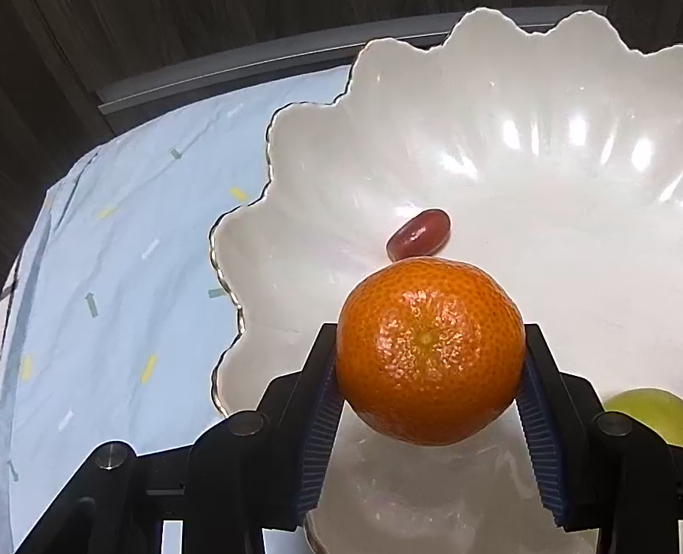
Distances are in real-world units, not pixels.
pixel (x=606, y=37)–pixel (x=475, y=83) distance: 8.1 centimetres
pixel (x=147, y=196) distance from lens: 28.6 centimetres
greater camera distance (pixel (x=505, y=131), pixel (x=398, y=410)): pixel (x=505, y=131)
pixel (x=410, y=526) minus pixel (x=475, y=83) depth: -7.7 centimetres
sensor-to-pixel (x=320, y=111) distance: 21.1 centimetres
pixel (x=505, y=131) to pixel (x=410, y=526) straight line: 19.8 centimetres
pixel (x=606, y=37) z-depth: 20.0 centimetres
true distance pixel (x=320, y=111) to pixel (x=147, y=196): 14.2 centimetres
